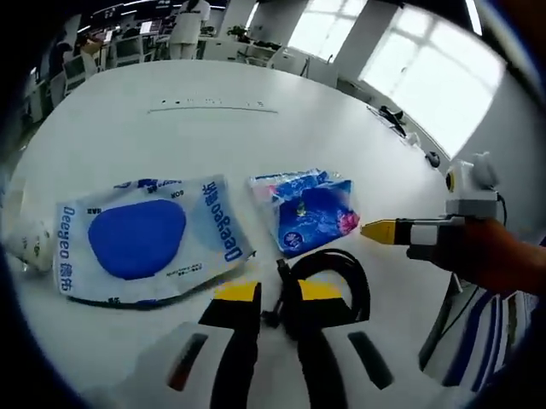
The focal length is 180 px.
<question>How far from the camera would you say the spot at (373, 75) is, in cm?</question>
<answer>184.4 cm</answer>
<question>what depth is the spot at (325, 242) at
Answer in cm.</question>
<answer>20.2 cm</answer>
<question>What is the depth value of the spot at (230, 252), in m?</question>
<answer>0.142 m</answer>
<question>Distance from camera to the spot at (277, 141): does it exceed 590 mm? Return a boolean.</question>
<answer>false</answer>
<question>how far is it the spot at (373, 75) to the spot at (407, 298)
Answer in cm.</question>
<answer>284.2 cm</answer>
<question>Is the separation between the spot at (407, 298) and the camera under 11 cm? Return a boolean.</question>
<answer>false</answer>
